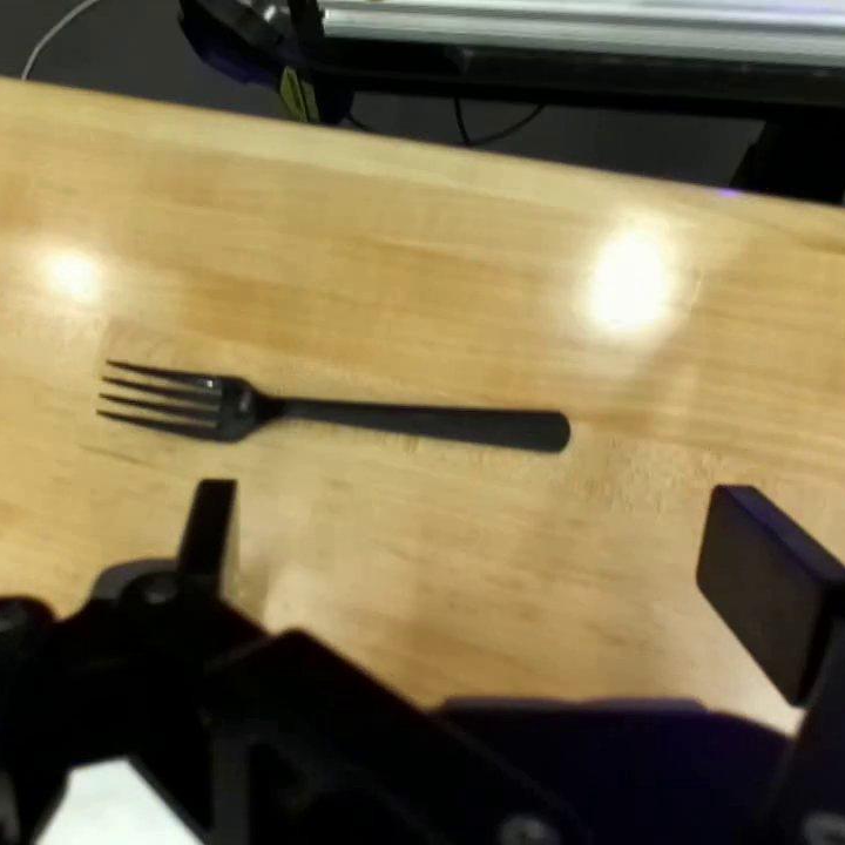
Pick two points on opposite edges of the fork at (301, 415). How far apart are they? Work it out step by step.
Physical size ~ 16.7 cm
Edges: (101, 393), (564, 446)
Size in the image = sqrt((564 - 101)**2 + (446 - 393)**2) = 466 px
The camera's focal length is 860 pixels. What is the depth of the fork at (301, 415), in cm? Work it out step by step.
Depth = focal length * physical size / size in the image = 860 * 16.7 / 466 = 30.8 cm
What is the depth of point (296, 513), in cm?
29.6
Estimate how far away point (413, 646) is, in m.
0.28
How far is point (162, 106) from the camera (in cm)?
35.4
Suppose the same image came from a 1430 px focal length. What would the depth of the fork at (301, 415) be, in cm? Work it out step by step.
Depth = focal length * physical size / size in the image = 1430 * 16.7 / 466 = 51.2 cm
